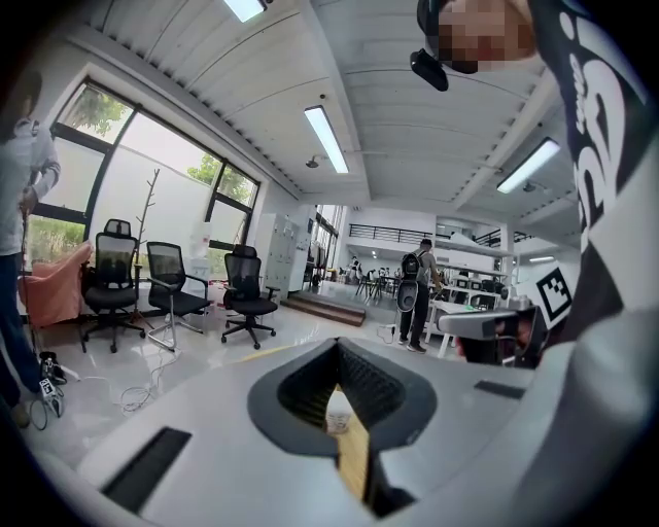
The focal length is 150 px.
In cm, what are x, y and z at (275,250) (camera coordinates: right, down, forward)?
(-110.5, -23.7, 293.0)

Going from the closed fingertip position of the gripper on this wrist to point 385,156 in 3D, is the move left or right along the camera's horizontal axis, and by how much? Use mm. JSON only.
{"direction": "right", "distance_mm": 854}

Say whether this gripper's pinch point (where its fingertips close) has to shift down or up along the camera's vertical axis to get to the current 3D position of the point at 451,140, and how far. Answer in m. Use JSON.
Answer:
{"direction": "up", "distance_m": 1.640}

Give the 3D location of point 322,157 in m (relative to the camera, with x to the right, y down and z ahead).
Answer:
(-0.163, -1.868, 2.456)

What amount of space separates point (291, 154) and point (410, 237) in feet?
12.570

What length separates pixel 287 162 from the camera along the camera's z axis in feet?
8.848

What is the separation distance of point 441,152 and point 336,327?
3217mm

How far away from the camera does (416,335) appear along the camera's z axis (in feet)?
6.595

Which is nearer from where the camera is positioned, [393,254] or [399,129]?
[399,129]

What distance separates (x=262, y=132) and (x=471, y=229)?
6501mm

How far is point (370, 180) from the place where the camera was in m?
2.936

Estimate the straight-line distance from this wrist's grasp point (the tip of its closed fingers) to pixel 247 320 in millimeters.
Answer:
2010

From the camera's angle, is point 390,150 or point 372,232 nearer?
point 390,150

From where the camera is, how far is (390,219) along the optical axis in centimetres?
456.8

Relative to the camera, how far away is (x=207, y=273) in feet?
5.801

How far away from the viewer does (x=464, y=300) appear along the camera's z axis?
428.0 centimetres

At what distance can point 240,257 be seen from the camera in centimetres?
188.1

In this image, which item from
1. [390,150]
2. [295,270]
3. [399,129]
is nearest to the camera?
[399,129]

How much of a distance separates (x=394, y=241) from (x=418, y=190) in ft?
6.100

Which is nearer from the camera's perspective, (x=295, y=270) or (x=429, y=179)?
(x=429, y=179)

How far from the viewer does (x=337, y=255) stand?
4.846 metres

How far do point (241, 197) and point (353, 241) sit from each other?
3394 mm

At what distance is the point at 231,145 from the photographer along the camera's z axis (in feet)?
6.373

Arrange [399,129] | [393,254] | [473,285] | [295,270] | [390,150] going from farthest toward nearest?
[393,254], [295,270], [473,285], [390,150], [399,129]

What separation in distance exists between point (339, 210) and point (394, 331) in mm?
3849

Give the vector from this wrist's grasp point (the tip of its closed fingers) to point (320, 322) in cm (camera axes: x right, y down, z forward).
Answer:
(-21.1, 103.7, 259.6)

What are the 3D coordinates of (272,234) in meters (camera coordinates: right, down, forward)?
(-1.116, -0.537, 2.777)
